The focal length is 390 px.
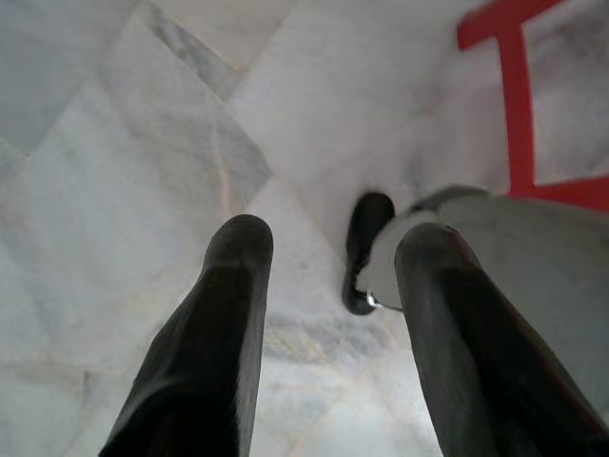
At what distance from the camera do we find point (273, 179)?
0.615 metres

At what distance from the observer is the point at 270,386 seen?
64.5 cm

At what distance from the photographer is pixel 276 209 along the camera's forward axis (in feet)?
2.032

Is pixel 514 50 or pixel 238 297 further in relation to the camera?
pixel 514 50

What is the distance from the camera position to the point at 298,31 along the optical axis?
0.592 meters

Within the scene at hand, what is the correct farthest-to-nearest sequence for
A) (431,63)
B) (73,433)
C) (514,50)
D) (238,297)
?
(73,433), (431,63), (514,50), (238,297)

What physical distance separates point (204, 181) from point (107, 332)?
305 mm

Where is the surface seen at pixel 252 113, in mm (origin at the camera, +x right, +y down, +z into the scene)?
(-83, -182, 606)

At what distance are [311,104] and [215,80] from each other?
15.5 cm

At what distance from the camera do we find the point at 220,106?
1.990 feet

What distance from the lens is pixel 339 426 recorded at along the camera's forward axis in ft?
2.137

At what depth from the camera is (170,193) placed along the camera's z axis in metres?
0.622

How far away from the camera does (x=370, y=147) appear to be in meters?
0.607

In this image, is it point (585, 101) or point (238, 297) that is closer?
point (238, 297)

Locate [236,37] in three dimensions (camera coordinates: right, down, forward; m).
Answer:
(-0.107, -0.298, 0.595)

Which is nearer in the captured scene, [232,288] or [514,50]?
[232,288]

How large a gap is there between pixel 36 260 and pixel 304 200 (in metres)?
0.456

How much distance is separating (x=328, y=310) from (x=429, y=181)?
0.868 feet

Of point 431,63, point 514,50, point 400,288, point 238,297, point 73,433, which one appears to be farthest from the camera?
point 73,433

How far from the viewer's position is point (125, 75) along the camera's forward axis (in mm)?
606

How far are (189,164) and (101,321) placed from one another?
0.304 meters

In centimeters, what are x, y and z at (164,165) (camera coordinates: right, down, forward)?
(-22.6, -10.3, 61.8)

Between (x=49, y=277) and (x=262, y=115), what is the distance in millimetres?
443
